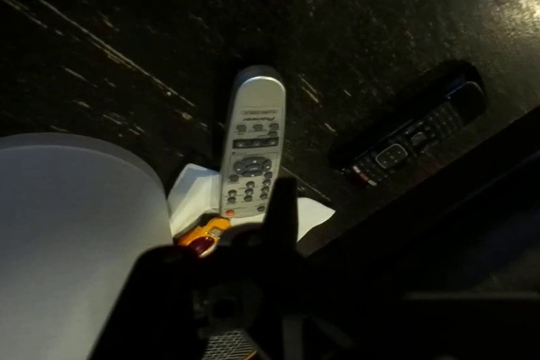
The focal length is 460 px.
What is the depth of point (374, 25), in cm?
33.7
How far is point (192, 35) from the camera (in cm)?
29.7
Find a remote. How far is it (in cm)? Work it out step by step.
Pixel: (255, 120)
Endpoints: (224, 139), (281, 145)
Size in the image = sqrt((281 - 224)^2 + (145 - 139)^2) = 57 px
Physical size ≈ 4.4 cm
Depth = focal length * physical size / size in the image = 460 * 4.4 / 57 = 35.5 cm
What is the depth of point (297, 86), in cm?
35.3
